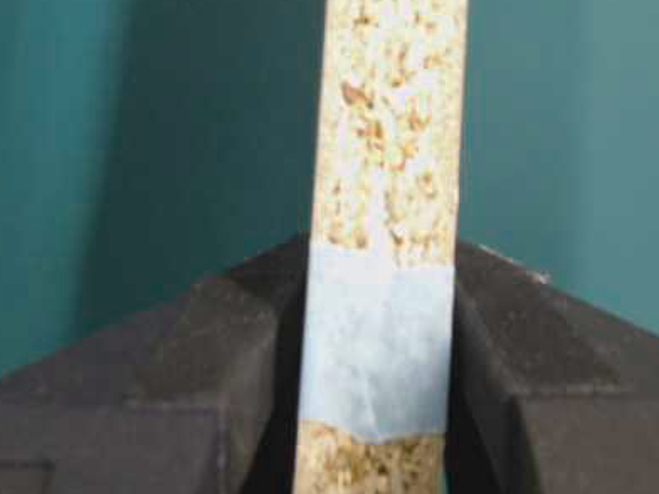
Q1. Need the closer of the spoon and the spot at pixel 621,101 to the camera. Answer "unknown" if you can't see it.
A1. unknown

Q2. Work out how far the speckled board is from the camera's viewpoint. Report lengths in mm. Answer "unknown" if you can't see it.
A2. 123 millimetres

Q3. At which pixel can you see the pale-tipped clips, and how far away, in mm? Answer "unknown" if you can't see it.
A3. unknown

Q4. depth from camera for the spot at pixel 197,86
Report lengths in mm.
A4. 185 millimetres

